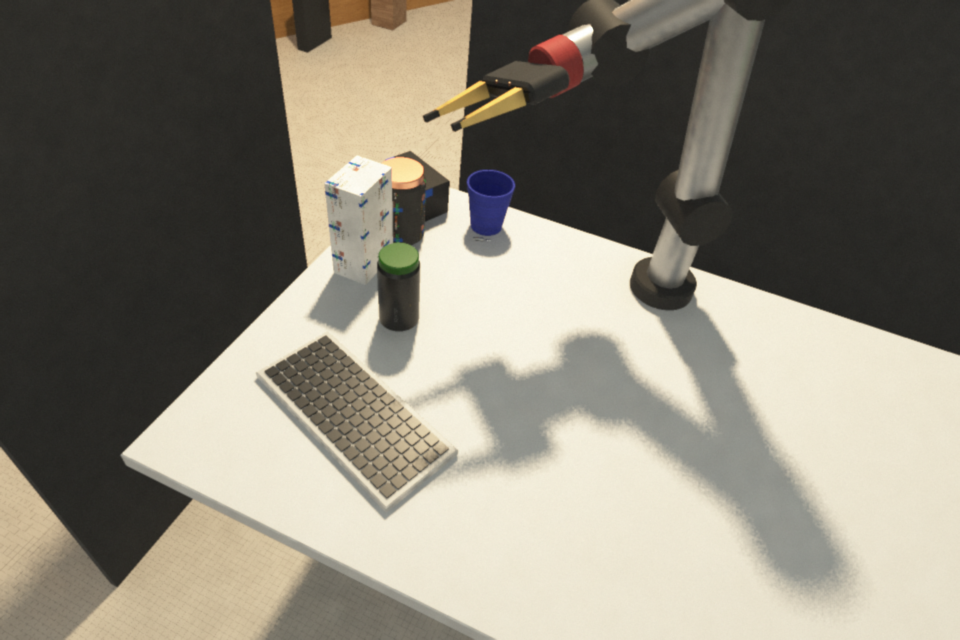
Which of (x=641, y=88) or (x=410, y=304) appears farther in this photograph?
(x=641, y=88)

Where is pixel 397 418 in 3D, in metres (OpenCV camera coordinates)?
(-0.118, 0.140, 0.917)

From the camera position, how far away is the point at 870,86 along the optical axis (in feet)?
4.011

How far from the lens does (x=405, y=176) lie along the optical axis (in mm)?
1117

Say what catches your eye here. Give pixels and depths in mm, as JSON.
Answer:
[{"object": "cup", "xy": [489, 207], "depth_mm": 1192}]

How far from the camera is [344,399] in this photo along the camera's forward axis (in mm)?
936

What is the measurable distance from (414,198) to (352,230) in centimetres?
14.1

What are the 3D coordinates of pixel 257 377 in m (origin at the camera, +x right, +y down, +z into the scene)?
(-0.333, 0.086, 0.964)

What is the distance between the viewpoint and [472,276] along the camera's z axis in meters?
1.167

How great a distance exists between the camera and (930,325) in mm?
1480

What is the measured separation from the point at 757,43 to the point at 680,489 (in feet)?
1.975

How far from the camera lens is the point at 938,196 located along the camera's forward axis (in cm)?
129.8

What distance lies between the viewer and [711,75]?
86.2 cm

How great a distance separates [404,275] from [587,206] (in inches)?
32.12

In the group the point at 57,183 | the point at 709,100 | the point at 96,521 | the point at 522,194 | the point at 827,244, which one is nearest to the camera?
the point at 709,100

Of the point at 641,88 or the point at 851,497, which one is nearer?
the point at 851,497

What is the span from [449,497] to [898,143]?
3.672ft

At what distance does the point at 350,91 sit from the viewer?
315.6cm
